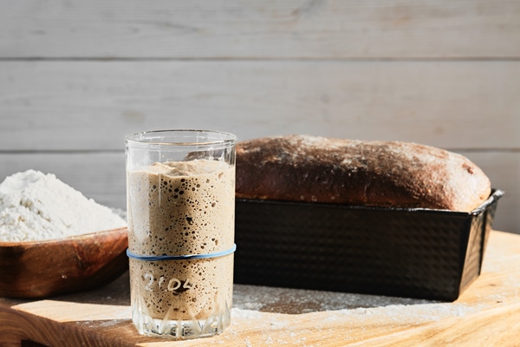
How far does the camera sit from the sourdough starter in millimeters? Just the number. 730
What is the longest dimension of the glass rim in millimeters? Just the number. 81
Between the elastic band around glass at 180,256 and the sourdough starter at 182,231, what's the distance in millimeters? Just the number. 18
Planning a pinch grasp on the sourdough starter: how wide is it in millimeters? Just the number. 73
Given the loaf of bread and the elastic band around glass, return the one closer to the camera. elastic band around glass
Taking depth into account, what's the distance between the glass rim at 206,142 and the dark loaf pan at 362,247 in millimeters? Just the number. 190
